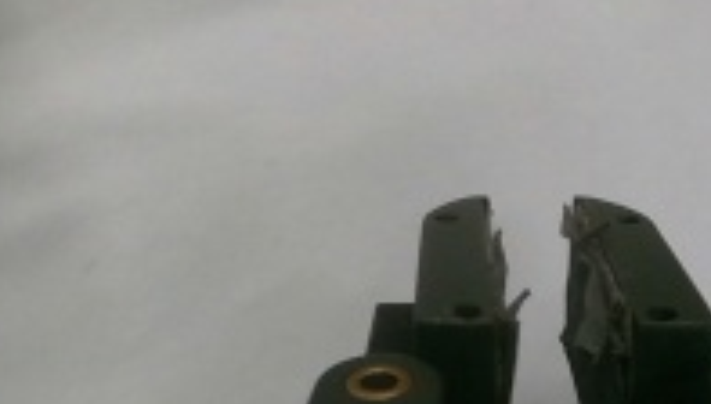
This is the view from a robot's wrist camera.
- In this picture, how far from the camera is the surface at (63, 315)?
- That's 13.7 centimetres.
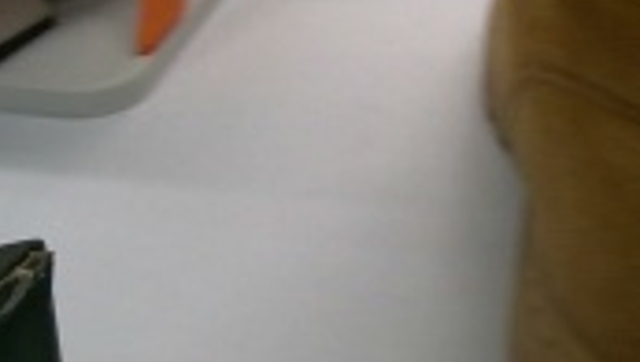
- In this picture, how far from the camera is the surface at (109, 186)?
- That's 28.8 centimetres.
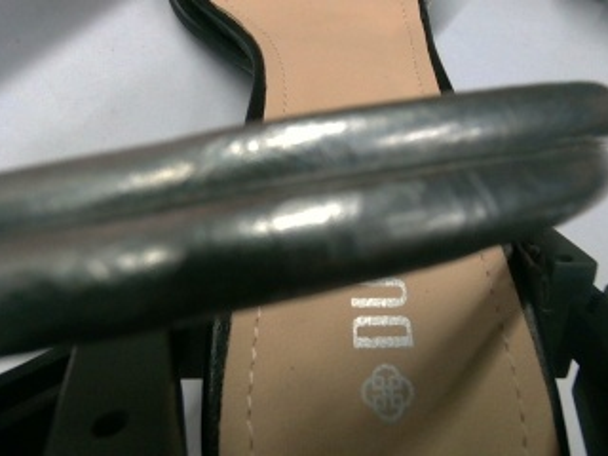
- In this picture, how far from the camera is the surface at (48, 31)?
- That's 14.0 centimetres.
